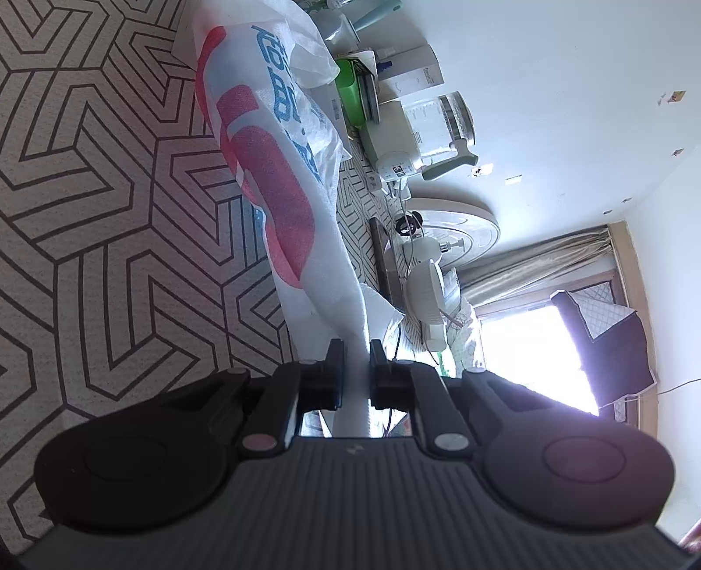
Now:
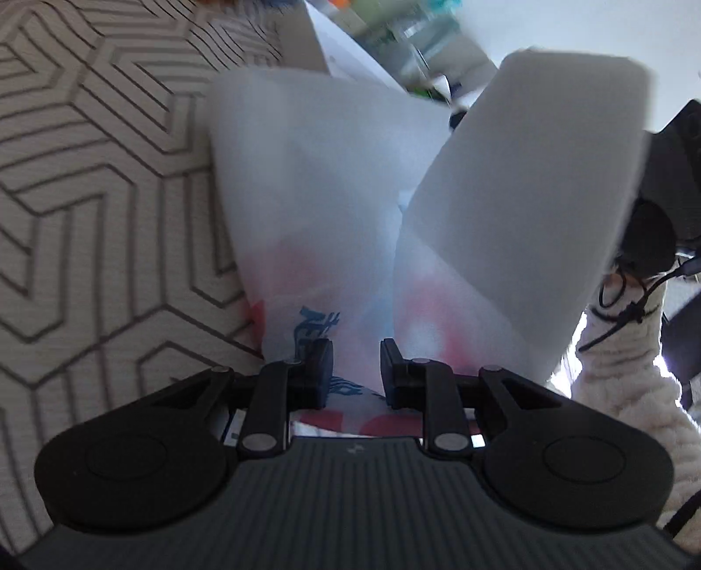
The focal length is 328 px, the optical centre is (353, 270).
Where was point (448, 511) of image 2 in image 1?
on the gripper
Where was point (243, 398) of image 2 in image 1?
on the gripper
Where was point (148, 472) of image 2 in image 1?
on the gripper
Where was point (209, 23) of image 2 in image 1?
out of view
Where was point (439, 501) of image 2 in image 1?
on the gripper
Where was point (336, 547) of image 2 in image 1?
on the gripper
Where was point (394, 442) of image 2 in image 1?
on the gripper
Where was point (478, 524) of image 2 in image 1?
on the gripper
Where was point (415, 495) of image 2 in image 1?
on the gripper
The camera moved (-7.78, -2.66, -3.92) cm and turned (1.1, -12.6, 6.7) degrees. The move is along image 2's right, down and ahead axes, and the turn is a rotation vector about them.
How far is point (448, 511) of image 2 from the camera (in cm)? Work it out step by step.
Match in image 1: it moves with the camera, so can't triangulate
Estimated depth ≈ 4.1 cm
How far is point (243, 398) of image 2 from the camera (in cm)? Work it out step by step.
Match in image 1: it moves with the camera, so can't triangulate
Estimated depth ≈ 8.6 cm
